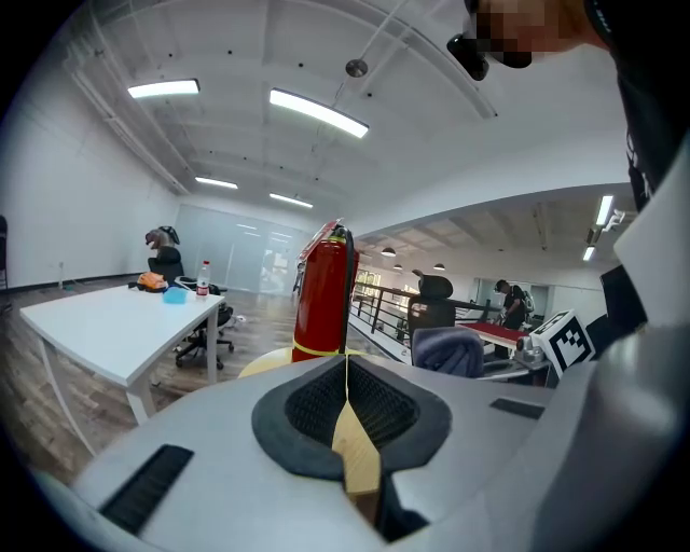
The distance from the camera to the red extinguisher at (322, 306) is 0.36 m.
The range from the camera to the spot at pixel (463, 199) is 1.69 m.
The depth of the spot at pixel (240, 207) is 4.59 m.
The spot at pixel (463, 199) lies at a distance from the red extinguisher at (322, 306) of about 2.26 m.
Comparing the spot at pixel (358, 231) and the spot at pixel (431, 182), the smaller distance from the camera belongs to the spot at pixel (431, 182).
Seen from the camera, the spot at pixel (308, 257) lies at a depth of 0.38 m.
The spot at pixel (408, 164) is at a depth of 2.69 m.
